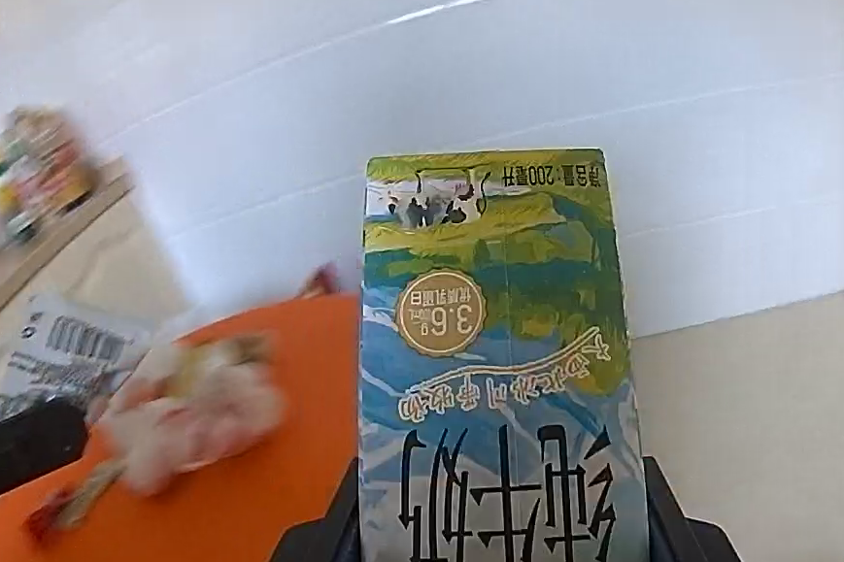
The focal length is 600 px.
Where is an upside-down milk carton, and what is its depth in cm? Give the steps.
Location: (501, 455)
Opposite edges: (364, 477), (641, 464)
Size in the image = √((641 - 364)² + (477 - 464)²) = 277 px
Actual size ≈ 4.5 cm
Depth = focal length × actual size / size in the image = 600 × 4.5 / 277 = 9.7 cm
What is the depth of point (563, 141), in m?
1.256
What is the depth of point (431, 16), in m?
1.101
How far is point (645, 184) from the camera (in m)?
1.313
